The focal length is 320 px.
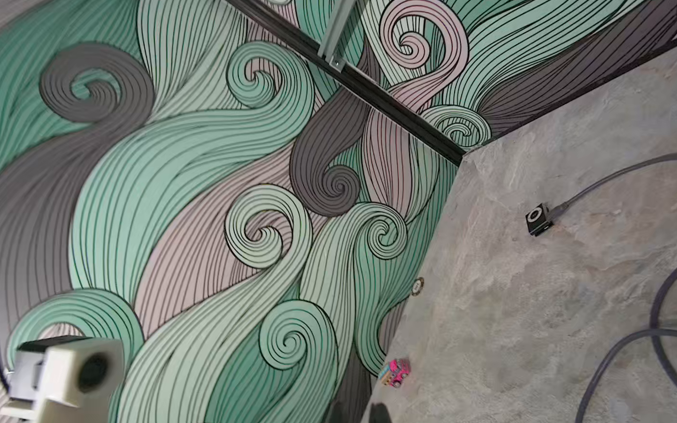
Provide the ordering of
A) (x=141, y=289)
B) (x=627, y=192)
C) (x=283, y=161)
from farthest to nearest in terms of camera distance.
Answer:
(x=283, y=161)
(x=141, y=289)
(x=627, y=192)

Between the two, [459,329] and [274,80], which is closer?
[459,329]

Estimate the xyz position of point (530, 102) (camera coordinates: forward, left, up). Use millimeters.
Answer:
(594, -353, 185)

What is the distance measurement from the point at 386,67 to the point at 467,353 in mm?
544

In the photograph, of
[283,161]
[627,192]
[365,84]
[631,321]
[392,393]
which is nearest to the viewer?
[631,321]

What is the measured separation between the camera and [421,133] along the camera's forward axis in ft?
2.525

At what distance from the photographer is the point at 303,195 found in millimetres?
698

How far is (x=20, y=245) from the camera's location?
1.839 feet

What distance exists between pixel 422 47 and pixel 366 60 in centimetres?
13.4

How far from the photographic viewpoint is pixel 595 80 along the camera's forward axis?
504mm

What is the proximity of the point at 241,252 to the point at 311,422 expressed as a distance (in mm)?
346

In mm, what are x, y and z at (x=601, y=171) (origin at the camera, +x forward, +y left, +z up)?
(389, -326, 45)

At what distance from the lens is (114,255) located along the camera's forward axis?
0.590 metres

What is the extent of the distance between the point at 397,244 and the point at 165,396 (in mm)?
529

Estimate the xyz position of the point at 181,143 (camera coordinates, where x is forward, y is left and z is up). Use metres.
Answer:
(0.652, 0.299, 0.119)

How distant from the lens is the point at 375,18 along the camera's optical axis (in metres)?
0.624

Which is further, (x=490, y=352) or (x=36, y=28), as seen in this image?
(x=36, y=28)

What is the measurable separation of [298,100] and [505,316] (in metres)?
0.565

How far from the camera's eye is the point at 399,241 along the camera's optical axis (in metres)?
0.738

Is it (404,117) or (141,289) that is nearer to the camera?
(141,289)

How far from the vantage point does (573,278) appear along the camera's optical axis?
1.148 ft

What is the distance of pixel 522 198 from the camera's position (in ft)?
1.632

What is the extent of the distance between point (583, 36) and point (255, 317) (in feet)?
2.265
